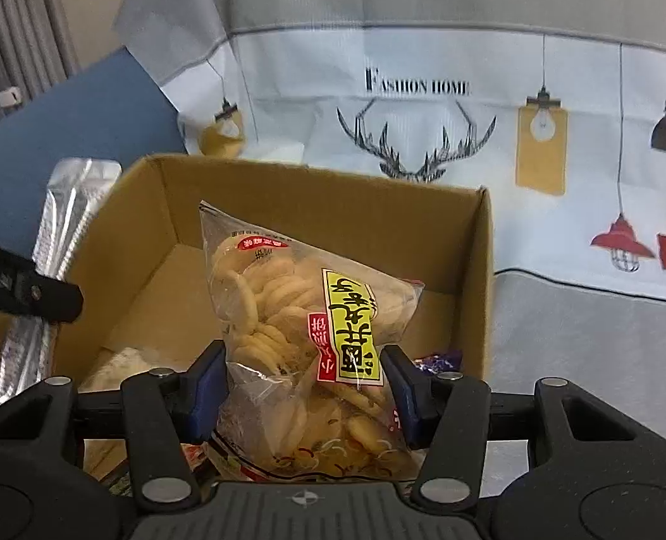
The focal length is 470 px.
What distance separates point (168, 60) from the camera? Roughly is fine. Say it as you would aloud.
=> Fifty centimetres.
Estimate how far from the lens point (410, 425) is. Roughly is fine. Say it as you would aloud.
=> Nine centimetres.
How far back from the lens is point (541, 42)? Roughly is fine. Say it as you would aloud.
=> Forty-five centimetres.
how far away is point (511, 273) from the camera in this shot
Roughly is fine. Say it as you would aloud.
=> Forty-two centimetres.
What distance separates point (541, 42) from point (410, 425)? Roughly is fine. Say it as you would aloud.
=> Fifty-one centimetres.
